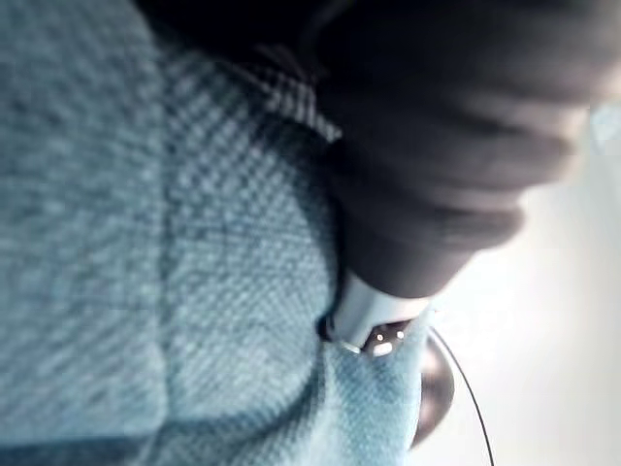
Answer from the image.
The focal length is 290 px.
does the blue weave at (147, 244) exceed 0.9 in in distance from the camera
Yes
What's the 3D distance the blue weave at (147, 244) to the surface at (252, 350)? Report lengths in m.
0.032 m
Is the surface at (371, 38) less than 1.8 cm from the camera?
No
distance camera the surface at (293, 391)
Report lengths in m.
0.075 m or so.
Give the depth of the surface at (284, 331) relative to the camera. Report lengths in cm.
Around 7.2 cm.
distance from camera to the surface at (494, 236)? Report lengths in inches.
Depth: 2.4 in.
